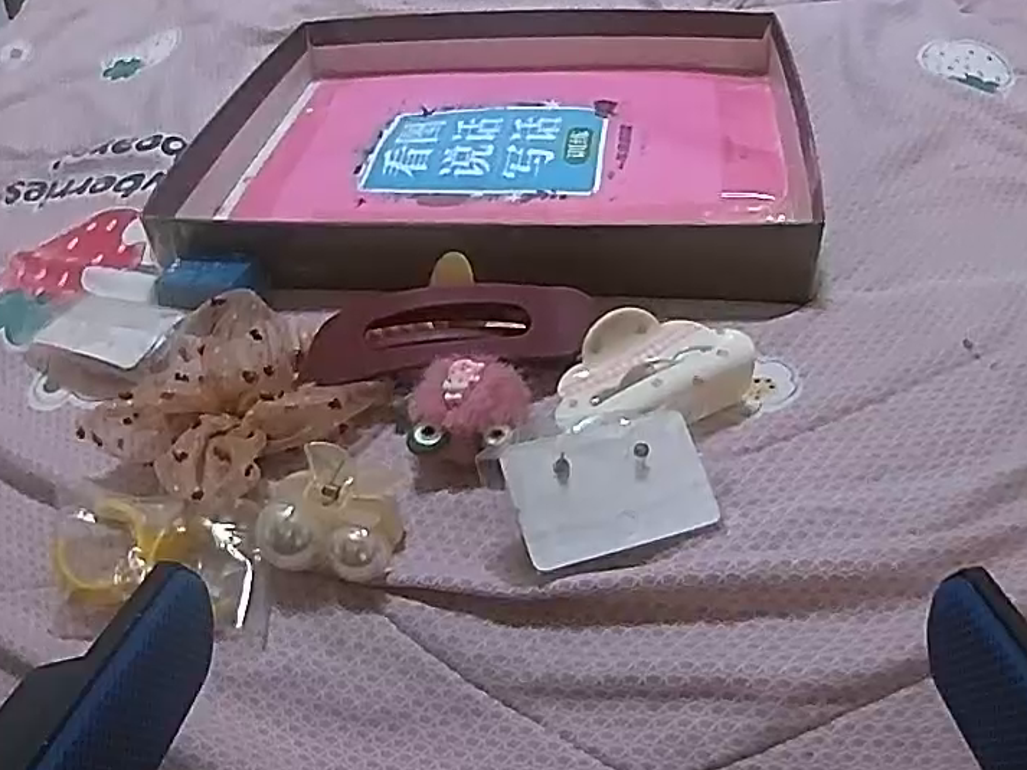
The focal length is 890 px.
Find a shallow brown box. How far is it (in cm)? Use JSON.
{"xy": [767, 258], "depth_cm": 34.8}
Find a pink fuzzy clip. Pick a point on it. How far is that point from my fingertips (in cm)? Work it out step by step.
Where the fingertips would meet: pixel (577, 574), depth ≈ 12.9 cm
Pink fuzzy clip: pixel (471, 406), depth ≈ 28.9 cm
Forward = object depth − fingertip depth = 28.9 − 12.9 = 16.0 cm
Right of the fingertips ≈ -3.4 cm
Down from the fingertips ≈ -1.2 cm
Straight-line distance = √(forward² + right² + down²) = √(16.0² + (-3.4)² + (-1.2)²) = 16.4 cm
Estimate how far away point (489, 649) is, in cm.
25.0
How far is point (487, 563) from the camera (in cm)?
27.1
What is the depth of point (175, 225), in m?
0.368
